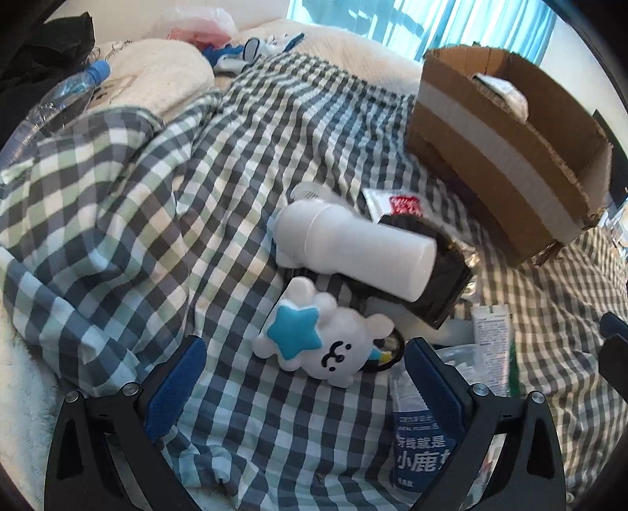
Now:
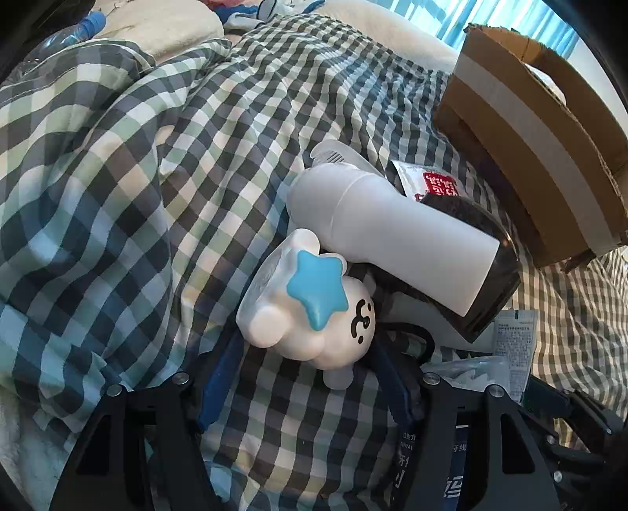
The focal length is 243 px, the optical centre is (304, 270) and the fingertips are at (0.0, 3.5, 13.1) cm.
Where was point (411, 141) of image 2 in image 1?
[382, 169]
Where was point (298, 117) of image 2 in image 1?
[281, 160]
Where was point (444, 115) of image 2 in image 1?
[413, 139]
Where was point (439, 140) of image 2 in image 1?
[407, 164]
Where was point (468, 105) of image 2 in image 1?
[430, 127]
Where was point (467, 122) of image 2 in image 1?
[432, 142]
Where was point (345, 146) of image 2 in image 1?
[318, 185]
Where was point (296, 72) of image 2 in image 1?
[279, 117]
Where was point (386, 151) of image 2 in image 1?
[357, 181]
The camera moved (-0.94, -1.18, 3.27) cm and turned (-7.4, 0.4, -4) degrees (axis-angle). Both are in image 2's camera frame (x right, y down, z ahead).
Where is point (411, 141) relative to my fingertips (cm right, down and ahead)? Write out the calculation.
In image 1: (382, 169)
Lens distortion: too large to triangulate
Depth ≈ 17.8 cm
Right of the camera ≈ 9.6 cm
Down from the camera ≈ -11.4 cm
From the fingertips = (right, down, depth) − fingertips = (9.6, -11.4, 17.8) − (0.0, 3.5, 13.1) = (9.6, -14.9, 4.7) cm
Would the fingertips close on that exact spot? no
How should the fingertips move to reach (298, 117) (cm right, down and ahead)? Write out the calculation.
In image 1: (281, 160)
Lens distortion: significant, but it mostly cancels in the depth
Corrected for the turn = (281, 160) rotated by (7.4, -0.4, 4) degrees = (287, 118)
Shift in x = 287 − 298 = -11 px
Pixels from centre = 287 − 304 = -17 px
Depth = (focal length × move right − pixels from centre × move ahead) ÷ shift = (243 × (-0.94) − (-17) × 3.27) ÷ (-11) = (-228.42 − (-55.59)) ÷ (-11) = -172.83 ÷ (-11) = 15.7 cm
Right of the camera ≈ -0.5 cm
Down from the camera ≈ -11.6 cm
From the fingertips = (right, down, depth) − fingertips = (-0.5, -11.6, 15.7) − (0.0, 3.5, 13.1) = (-0.5, -15.1, 2.6) cm
Would the fingertips close on that exact spot? no
